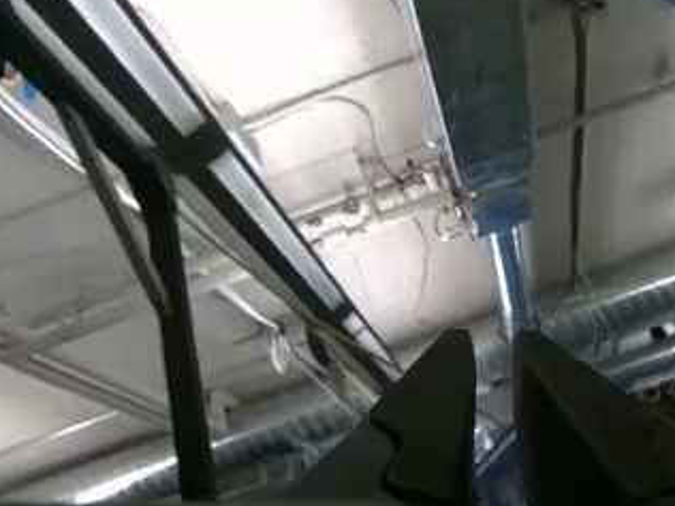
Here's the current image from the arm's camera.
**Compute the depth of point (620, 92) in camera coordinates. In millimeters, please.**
2477 mm

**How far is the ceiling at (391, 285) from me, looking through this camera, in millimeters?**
3337 mm

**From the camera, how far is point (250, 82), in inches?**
83.7 in

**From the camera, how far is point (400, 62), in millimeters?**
2144 mm

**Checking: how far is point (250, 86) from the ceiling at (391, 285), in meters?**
1.460 m

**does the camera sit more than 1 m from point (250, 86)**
yep

